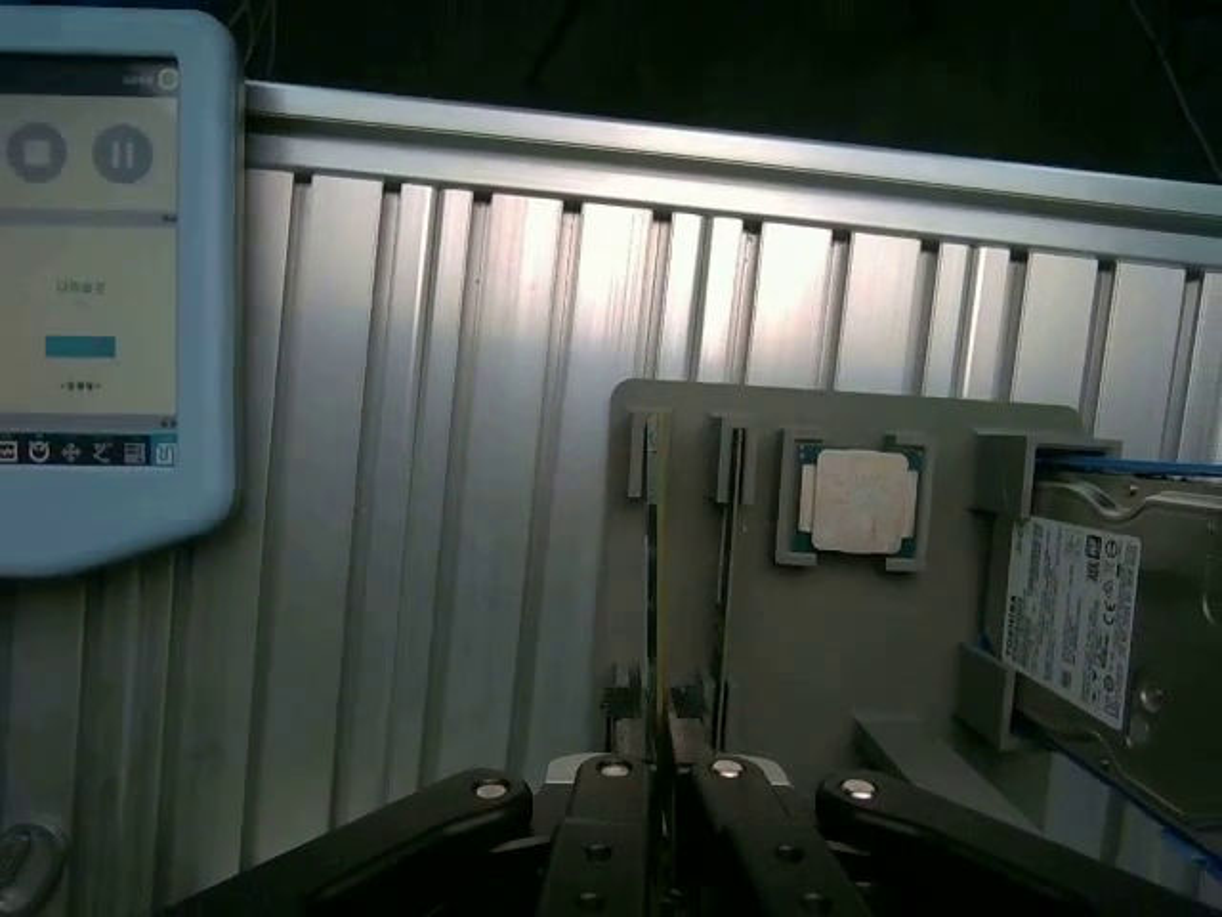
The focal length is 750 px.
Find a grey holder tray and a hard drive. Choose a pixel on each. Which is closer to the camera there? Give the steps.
Grey holder tray: pixel (764, 671), depth: about 33.3 cm
Hard drive: pixel (1089, 619), depth: about 25.6 cm
Comparison: 25.6 < 33.3
Closer to the camera: hard drive
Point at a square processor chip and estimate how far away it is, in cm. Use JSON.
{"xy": [852, 499], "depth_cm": 31.7}
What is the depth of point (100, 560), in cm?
30.2
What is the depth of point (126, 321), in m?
0.300
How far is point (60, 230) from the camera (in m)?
0.300
